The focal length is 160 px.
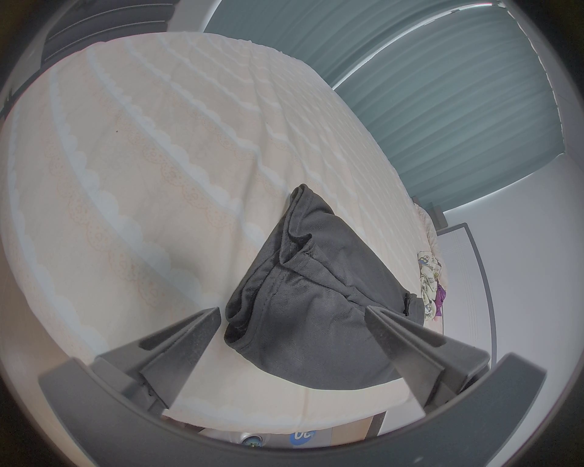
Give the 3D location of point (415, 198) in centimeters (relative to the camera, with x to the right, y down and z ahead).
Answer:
(148.4, -42.4, 156.6)

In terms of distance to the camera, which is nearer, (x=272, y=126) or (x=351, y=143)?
(x=272, y=126)

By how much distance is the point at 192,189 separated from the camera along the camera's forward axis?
0.404 ft

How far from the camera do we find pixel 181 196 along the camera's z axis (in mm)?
115

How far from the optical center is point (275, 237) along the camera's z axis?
0.162 m

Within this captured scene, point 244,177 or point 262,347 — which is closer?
point 262,347

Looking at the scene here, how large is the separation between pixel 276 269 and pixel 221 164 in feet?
0.398

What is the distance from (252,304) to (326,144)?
36.7 centimetres

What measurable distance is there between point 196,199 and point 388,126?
5.659ft

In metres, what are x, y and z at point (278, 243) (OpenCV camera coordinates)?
(-0.013, 0.010, 0.158)

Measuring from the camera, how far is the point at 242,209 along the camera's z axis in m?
0.151

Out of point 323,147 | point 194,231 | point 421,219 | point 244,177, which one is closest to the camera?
point 194,231

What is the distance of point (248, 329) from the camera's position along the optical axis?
0.104m

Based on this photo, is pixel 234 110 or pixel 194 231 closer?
pixel 194 231

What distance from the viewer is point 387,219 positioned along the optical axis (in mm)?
457

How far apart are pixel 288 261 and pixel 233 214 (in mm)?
68

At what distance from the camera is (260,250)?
0.489ft

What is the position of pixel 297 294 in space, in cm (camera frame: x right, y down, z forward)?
(0.6, 5.9, 14.6)

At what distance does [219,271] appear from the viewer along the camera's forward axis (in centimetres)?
11.9

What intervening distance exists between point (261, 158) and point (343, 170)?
0.230m

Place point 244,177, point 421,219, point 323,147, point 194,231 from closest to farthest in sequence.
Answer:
1. point 194,231
2. point 244,177
3. point 323,147
4. point 421,219

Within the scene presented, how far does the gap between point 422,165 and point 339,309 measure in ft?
6.135

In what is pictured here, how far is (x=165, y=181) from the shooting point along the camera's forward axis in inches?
4.27
